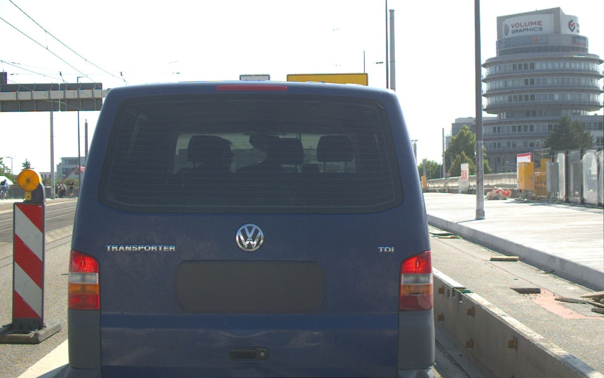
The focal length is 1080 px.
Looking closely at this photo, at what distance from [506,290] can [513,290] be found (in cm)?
13

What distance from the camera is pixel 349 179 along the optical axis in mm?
5117

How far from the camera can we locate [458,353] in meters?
8.99

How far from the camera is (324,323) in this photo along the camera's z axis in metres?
4.98

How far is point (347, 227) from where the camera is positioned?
5.05 m

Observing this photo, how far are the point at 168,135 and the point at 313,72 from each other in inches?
2843

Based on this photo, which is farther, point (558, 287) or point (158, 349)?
point (558, 287)

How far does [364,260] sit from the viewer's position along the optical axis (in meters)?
5.03

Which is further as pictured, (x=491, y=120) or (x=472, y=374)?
(x=491, y=120)

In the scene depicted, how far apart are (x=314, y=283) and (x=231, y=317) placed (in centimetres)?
42

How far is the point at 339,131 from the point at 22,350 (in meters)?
4.94

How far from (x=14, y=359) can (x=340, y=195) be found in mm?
4607

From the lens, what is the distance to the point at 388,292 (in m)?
5.02

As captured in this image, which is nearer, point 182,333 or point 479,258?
point 182,333

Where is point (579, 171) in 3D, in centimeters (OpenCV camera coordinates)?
(1048, -51, 4043)

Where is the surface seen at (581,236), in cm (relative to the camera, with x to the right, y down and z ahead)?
(554, 100, 2119)

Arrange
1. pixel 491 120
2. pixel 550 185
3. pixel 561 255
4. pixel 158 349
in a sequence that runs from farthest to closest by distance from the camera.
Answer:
pixel 550 185
pixel 491 120
pixel 561 255
pixel 158 349

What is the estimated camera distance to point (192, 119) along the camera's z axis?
5.05m

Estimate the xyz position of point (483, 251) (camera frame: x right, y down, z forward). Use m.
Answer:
(3.63, 1.30, 21.32)

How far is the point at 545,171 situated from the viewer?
138 ft

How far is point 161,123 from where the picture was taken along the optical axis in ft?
16.5

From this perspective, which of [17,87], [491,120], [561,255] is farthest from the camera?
[17,87]

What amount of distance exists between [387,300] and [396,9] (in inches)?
2204
